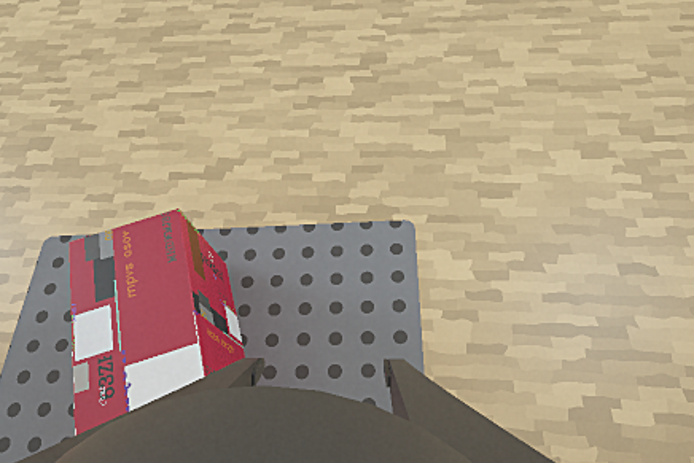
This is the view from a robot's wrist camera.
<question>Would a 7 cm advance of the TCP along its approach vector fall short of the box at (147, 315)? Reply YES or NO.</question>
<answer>YES</answer>
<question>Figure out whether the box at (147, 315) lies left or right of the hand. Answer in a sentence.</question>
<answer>Relative to my fingers, the box at (147, 315) is on my left.</answer>
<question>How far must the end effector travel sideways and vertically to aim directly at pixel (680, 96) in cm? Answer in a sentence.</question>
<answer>To center pixel (680, 96) on the tool axis, the gripper moves 30.2 cm to the right and 14.2 cm up.</answer>
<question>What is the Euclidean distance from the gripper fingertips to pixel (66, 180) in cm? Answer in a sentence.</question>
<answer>From the fingertips, the distance to pixel (66, 180) comes to 40.6 cm.</answer>
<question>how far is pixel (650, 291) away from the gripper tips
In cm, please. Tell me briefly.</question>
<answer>Pixel (650, 291) is located 29.8 cm from the end effector's fingertips.</answer>
